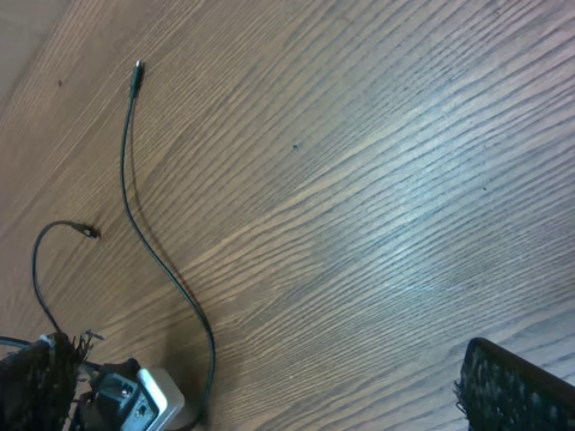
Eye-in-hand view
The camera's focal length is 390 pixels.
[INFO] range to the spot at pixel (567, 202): 0.25 m
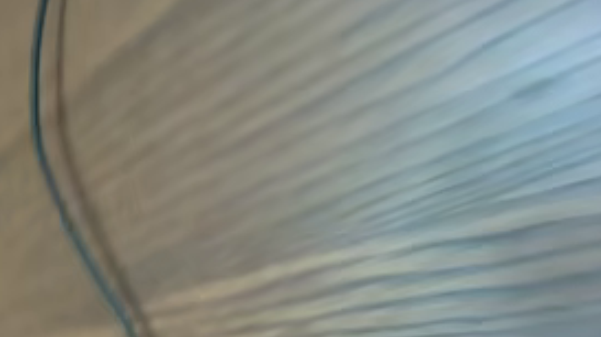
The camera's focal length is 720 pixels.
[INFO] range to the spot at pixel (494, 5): 0.25 m
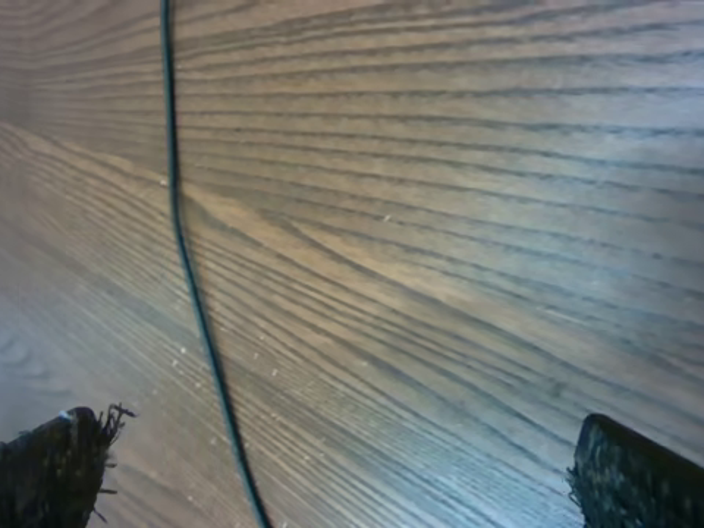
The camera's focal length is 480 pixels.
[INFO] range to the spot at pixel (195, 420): 0.24 m
